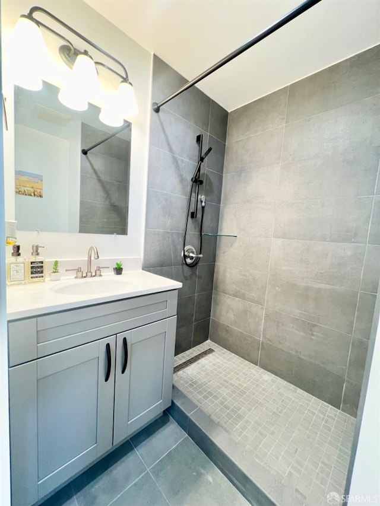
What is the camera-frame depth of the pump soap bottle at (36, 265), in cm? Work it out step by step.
Edge pixels: (36, 244), (36, 281)
True size parallel to the image plane ≈ 20.5 cm
Apparent size = 281 - 244 = 37 px
Focal length ≈ 210 px
Distance from the camera = focal length · true size / apparent size = 210 · 20.5 / 37 = 116.4 cm
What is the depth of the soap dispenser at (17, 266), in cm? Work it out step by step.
Edge pixels: (15, 243), (16, 284)
True size parallel to the image plane ≈ 20.8 cm
Apparent size = √((16 - 15)² + (284 - 243)²) = 41 px
Distance from the camera = focal length · true size / apparent size = 210 · 20.8 / 41 = 106.5 cm
